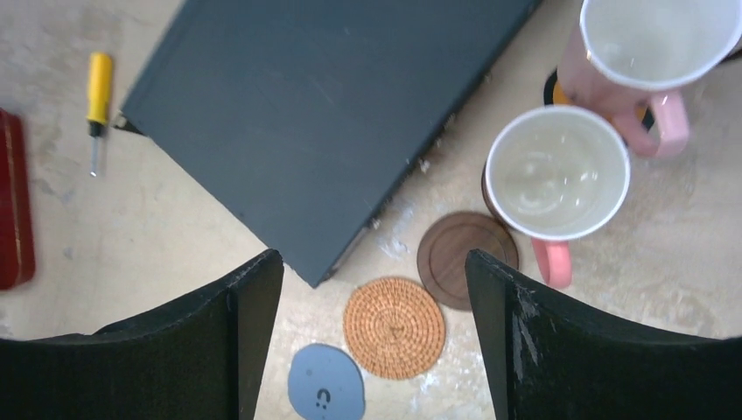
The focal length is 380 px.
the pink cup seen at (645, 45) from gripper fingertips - 261 millimeters
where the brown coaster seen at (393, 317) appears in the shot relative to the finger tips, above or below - below
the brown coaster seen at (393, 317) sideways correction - 16 millimeters right
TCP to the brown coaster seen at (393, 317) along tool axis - 69 millimeters
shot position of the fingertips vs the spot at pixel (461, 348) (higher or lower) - higher
